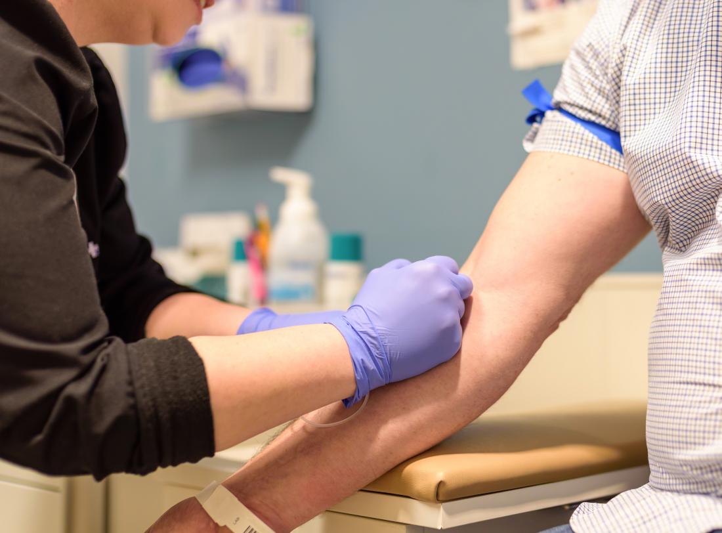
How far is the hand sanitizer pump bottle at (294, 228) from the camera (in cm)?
163.5
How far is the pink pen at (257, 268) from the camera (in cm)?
170.0
